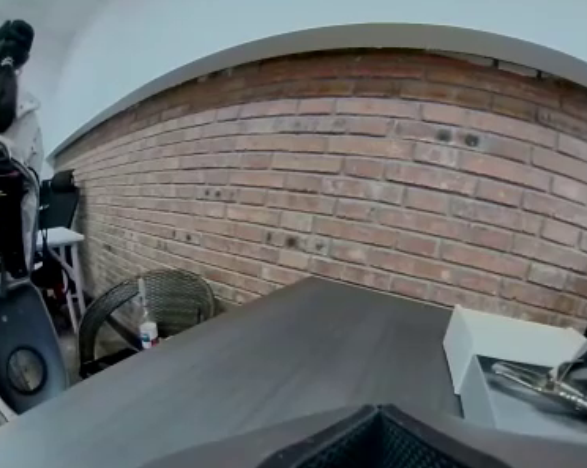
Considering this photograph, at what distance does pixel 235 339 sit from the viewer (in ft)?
1.15

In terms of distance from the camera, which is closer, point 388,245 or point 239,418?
point 239,418

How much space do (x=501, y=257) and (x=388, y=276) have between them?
30.2 centimetres

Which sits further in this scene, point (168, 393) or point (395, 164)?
point (395, 164)

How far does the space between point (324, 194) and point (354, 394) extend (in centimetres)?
55.2

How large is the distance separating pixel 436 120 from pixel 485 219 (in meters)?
0.29

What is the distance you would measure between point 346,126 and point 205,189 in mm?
571

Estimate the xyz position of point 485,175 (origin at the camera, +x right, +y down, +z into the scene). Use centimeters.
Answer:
(44.7, -16.9, 46.1)

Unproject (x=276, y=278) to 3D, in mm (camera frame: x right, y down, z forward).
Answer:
(-57, 142, 790)

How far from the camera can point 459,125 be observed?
0.49 metres

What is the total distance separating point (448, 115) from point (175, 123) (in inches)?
42.19

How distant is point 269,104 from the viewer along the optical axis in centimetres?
79.5

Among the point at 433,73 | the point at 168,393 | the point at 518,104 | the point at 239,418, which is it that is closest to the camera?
the point at 239,418

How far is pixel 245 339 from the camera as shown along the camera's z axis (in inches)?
13.81

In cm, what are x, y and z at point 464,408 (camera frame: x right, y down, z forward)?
(18.4, 19.8, 17.4)

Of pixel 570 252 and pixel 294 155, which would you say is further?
pixel 294 155

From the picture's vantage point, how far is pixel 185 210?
3.376 feet

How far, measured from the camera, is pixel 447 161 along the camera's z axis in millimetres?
512

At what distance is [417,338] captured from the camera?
0.36m

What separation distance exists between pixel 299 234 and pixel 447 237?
16.76 inches

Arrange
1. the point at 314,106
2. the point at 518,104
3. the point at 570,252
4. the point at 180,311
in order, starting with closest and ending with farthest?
the point at 570,252
the point at 518,104
the point at 314,106
the point at 180,311

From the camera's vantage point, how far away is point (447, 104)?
50.8 cm

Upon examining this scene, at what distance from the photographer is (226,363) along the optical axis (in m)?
0.29
